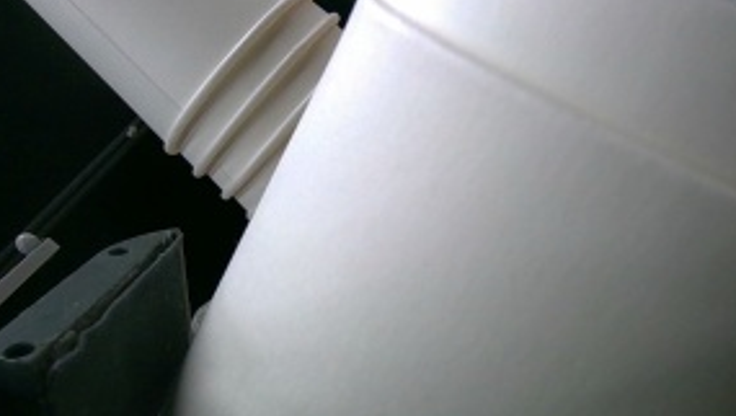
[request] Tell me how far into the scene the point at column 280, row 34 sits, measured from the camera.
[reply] About 204 mm
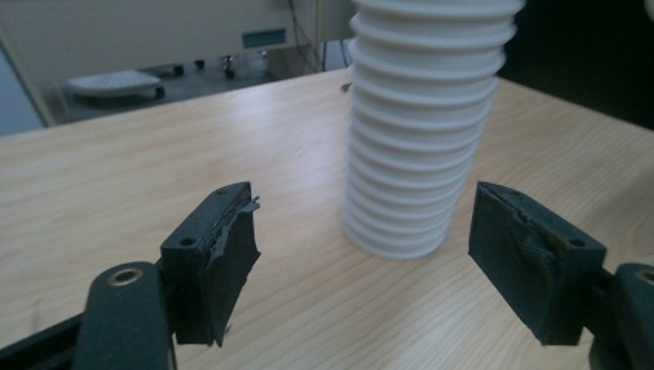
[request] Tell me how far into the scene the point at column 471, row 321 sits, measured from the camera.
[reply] About 216 mm
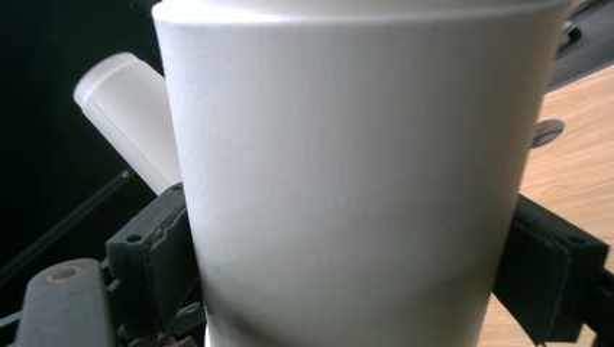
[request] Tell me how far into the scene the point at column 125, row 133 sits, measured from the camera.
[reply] About 242 mm
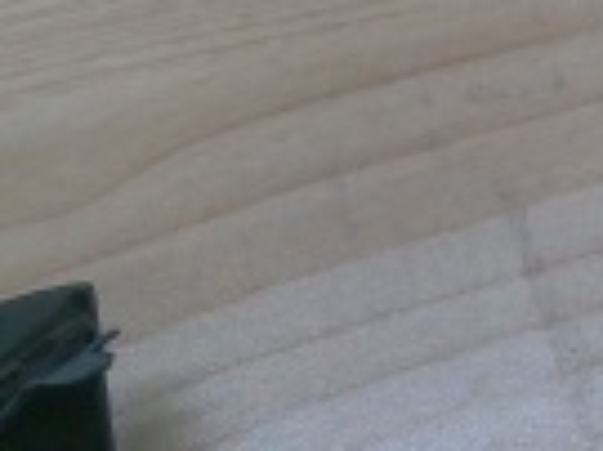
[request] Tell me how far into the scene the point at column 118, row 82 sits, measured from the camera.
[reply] About 134 mm
